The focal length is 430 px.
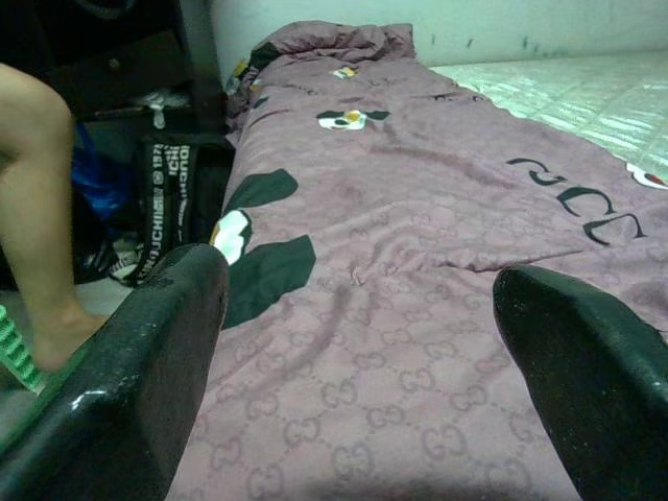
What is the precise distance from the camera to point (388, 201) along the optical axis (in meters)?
0.396

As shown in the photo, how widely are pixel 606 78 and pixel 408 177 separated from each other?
912mm

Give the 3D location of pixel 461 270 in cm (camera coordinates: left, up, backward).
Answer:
(-8.9, -1.5, -29.1)

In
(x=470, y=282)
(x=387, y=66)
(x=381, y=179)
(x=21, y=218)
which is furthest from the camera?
(x=387, y=66)

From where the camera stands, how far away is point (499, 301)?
0.101 meters

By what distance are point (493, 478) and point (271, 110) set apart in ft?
2.470

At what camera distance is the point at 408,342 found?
8.75 inches

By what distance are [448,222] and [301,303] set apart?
15.1 centimetres

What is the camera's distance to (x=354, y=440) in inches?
6.89

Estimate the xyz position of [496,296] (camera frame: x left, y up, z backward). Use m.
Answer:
(-0.040, -0.012, -0.103)

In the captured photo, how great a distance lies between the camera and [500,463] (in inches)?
6.28

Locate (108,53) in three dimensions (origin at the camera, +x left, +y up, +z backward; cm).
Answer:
(48.9, 42.4, -92.7)

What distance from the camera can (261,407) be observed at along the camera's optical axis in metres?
0.205

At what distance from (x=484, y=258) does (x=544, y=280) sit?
0.748 feet

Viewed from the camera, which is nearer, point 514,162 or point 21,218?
point 514,162

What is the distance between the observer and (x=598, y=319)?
68mm

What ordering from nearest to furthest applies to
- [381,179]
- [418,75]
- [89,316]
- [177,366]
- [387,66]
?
1. [177,366]
2. [381,179]
3. [89,316]
4. [418,75]
5. [387,66]

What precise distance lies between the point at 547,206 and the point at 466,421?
26.7 cm

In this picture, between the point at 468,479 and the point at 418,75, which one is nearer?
the point at 468,479

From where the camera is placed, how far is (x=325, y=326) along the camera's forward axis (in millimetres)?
251

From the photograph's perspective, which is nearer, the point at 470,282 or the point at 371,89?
the point at 470,282

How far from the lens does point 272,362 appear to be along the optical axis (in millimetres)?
232

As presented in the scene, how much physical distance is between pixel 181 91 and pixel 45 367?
0.662m
